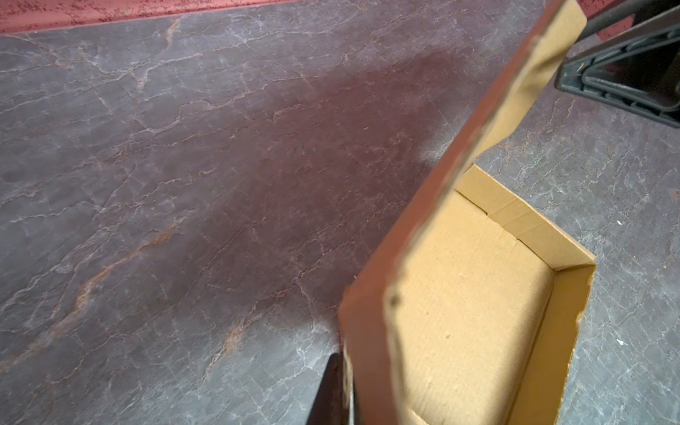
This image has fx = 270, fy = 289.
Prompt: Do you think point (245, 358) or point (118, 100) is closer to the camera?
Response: Point (245, 358)

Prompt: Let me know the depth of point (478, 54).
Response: ~0.400m

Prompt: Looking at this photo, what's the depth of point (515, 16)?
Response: ~0.457m

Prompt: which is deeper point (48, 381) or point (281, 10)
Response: Point (281, 10)

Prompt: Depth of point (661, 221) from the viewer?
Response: ~0.335m

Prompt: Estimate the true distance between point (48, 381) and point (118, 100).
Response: ~0.229m

